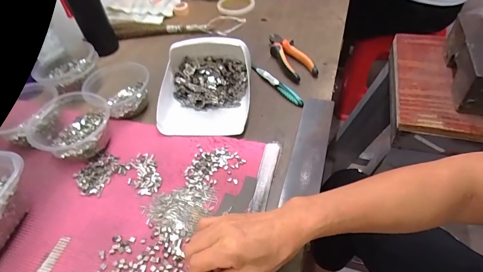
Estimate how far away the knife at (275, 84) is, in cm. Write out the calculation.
Edge pixels: (251, 65), (303, 105)
Real size across the view ≈ 12.1 cm
Size in pixels = sqrt((303 - 251)^2 + (105 - 65)^2) = 66 px
Focal length ≈ 310 px
Distance from the camera = focal length * real size / size in pixels = 310 * 12.1 / 66 = 56.8 cm
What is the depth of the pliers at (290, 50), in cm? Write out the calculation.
Edge pixels: (279, 35), (313, 77)
Real size across the view ≈ 10.8 cm
Size in pixels = sqrt((313 - 279)^2 + (77 - 35)^2) = 54 px
Distance from the camera = focal length * real size / size in pixels = 310 * 10.8 / 54 = 62.0 cm
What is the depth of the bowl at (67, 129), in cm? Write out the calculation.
Edge pixels: (24, 127), (108, 127)
Real size across the view ≈ 13.5 cm
Size in pixels = 108 - 24 = 84 px
Distance from the camera = focal length * real size / size in pixels = 310 * 13.5 / 84 = 49.8 cm
